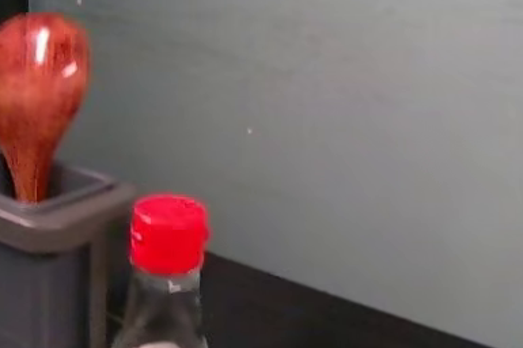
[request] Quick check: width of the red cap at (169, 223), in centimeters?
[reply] 2.9 cm.
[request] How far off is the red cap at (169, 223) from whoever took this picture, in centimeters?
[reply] 20.3 cm.
